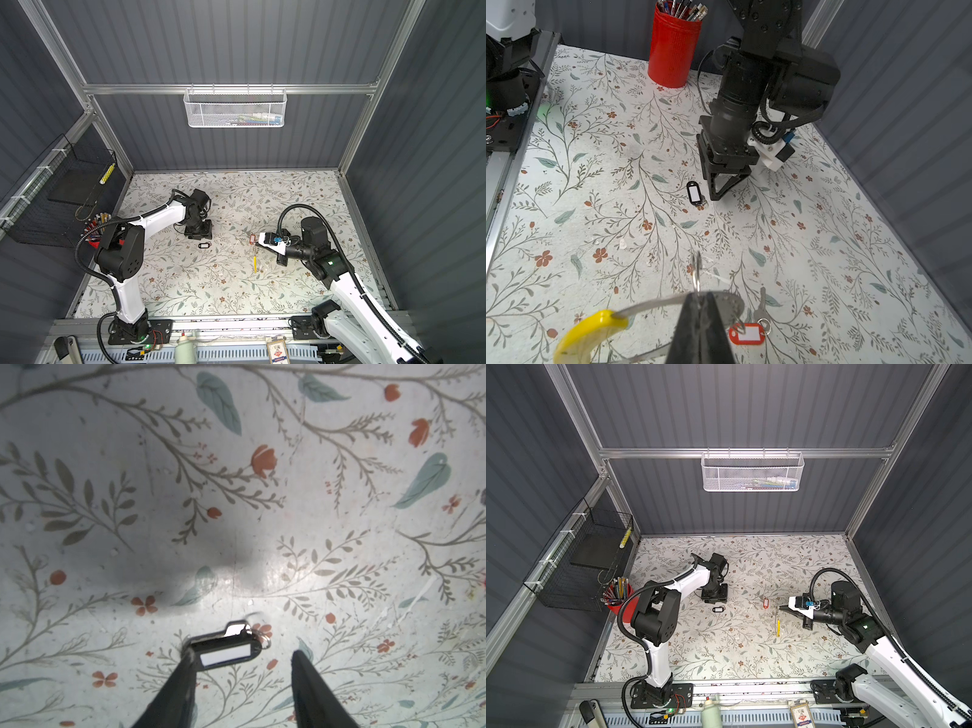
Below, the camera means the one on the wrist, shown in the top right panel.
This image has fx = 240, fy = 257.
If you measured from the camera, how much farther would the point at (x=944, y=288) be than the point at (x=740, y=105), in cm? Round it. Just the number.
24
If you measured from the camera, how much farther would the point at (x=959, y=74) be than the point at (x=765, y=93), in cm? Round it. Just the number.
21
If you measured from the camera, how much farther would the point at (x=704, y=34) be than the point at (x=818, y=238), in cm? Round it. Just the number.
20
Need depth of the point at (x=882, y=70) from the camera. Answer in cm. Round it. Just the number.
63
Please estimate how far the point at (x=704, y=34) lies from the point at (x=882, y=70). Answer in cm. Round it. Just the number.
47
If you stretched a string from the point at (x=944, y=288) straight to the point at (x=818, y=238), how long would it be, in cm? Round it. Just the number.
28
